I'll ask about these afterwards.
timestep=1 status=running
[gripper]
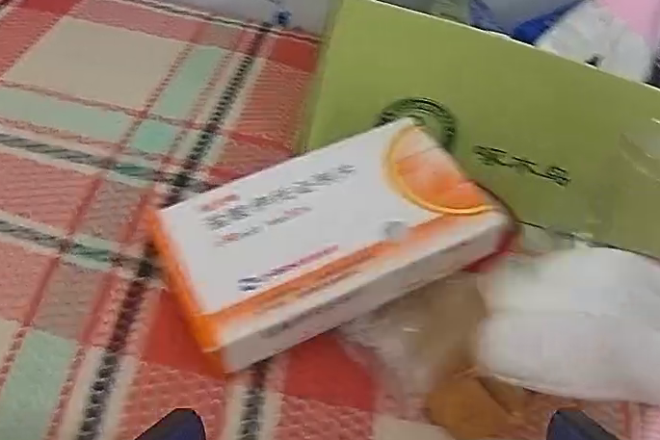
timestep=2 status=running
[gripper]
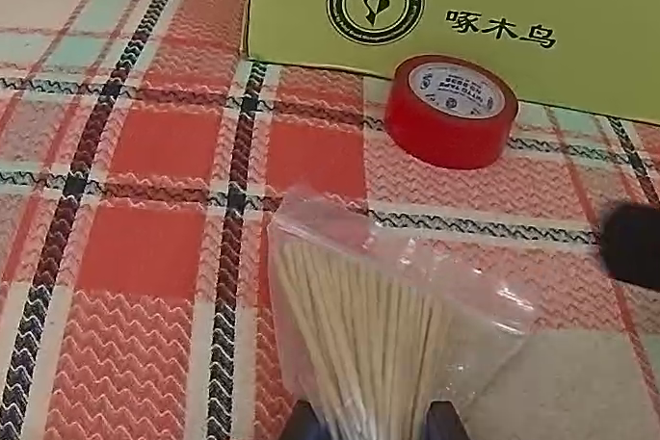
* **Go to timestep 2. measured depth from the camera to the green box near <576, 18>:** 10 inches.
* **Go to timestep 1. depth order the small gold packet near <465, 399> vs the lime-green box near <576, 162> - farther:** The lime-green box.
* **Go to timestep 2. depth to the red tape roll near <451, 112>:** 9 inches.
